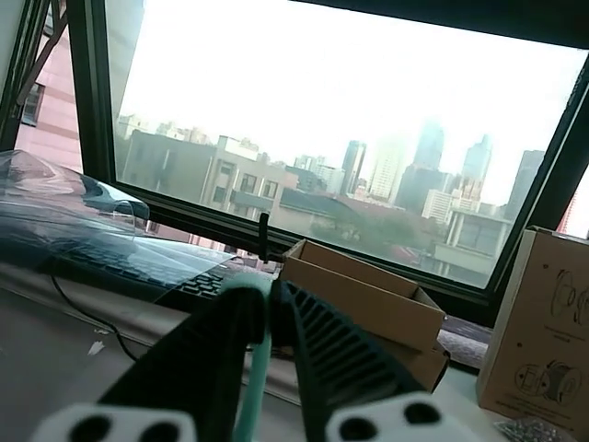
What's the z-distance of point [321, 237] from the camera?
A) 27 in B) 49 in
A
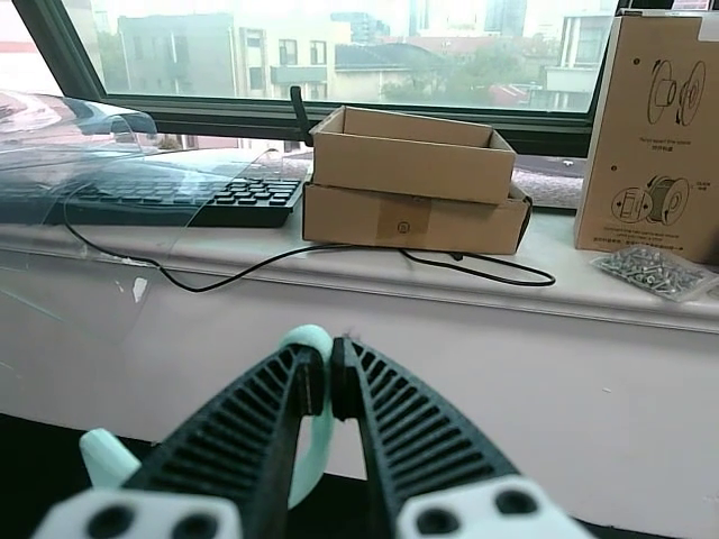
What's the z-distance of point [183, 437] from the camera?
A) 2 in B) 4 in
B
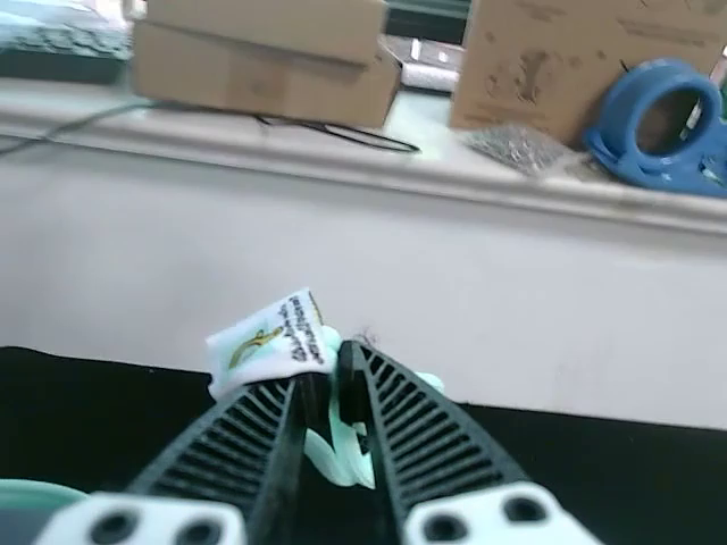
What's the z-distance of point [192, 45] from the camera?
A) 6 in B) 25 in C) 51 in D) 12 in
D
